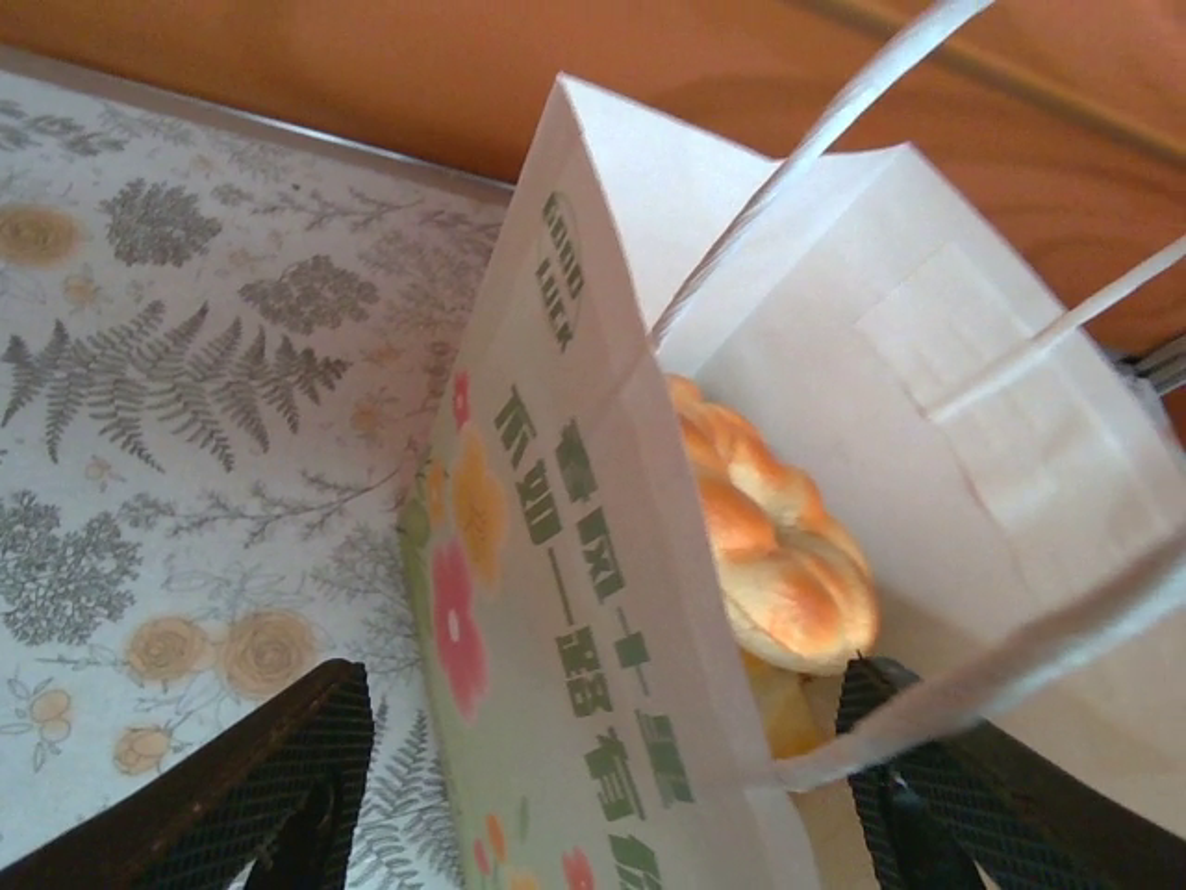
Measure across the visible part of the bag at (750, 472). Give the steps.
Real size: about 28.2 cm
Opposite edges: (402, 539), (1132, 400)
Apparent size = sqrt((1132 - 402)^2 + (539 - 400)^2) = 743 px
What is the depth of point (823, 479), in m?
0.260
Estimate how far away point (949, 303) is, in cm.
21.1
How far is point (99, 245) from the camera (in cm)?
38.0
